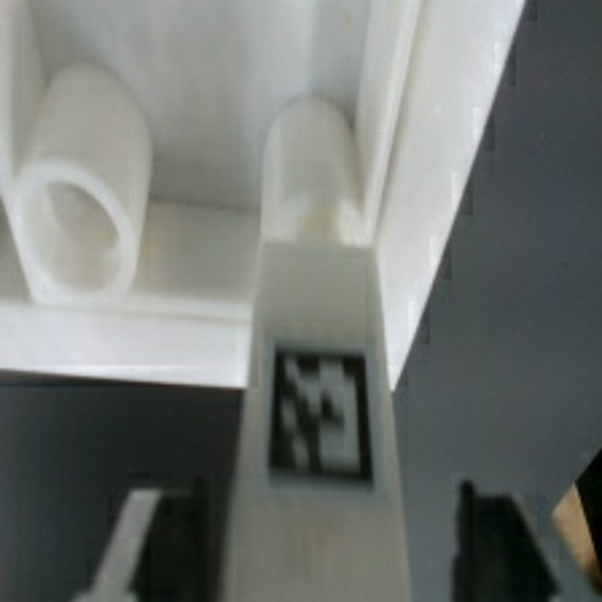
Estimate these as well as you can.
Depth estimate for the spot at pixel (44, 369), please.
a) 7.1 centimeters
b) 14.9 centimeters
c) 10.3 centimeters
b
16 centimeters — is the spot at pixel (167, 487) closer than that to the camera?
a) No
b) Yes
a
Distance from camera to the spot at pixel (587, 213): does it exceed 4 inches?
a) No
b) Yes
b
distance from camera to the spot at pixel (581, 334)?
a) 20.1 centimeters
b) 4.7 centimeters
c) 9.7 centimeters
a
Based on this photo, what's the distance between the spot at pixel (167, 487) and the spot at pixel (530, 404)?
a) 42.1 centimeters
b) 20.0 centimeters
b
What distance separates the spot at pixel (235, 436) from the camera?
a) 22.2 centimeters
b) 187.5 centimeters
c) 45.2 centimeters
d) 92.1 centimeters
a
